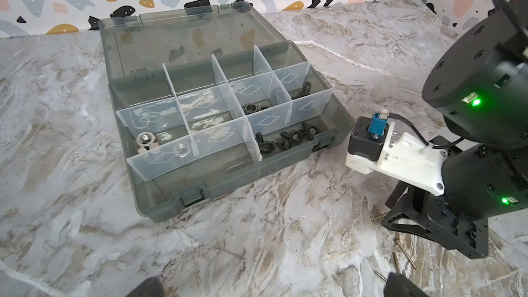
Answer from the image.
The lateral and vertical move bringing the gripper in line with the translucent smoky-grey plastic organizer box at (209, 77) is 0.107 metres left and 0.035 metres up.
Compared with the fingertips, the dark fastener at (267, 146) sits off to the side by 0.009 metres left.
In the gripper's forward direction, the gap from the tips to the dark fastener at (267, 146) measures 0.257 metres.
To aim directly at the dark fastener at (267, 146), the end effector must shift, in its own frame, down.
